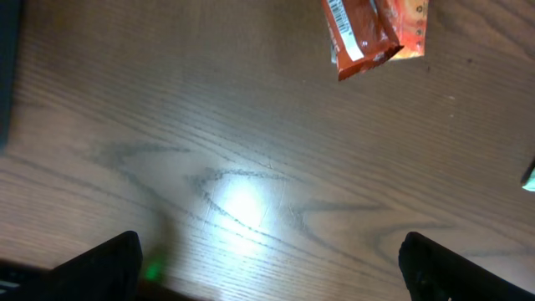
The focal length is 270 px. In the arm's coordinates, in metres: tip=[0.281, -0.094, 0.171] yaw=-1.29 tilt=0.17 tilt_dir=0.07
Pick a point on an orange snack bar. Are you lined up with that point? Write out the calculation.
Orange snack bar: pixel (370, 23)
Going straight down, the gripper lands at: (261, 132)
Gap right in the image ≈ 0.080 m
Gap up in the image ≈ 0.093 m
Image right, in the arm's axes = (cos(yaw), sin(yaw)) = (cos(-1.29), sin(-1.29)) = (0.277, -0.961)
Image up, in the arm's axes = (-sin(yaw), cos(yaw)) = (0.961, 0.277)
Move = gap right × image right + gap up × image up = 0.080 × (0.277, -0.961) + 0.093 × (0.961, 0.277) = (0.112, -0.051) m
Target = tip + move = (0.281, -0.094) + (0.112, -0.051) = (0.393, -0.145) m
Length of the move = √(0.112² + (-0.051)²) = 0.123 m
Lined up (within 0.02 m)? 0.123 ≥ 0.02, so no
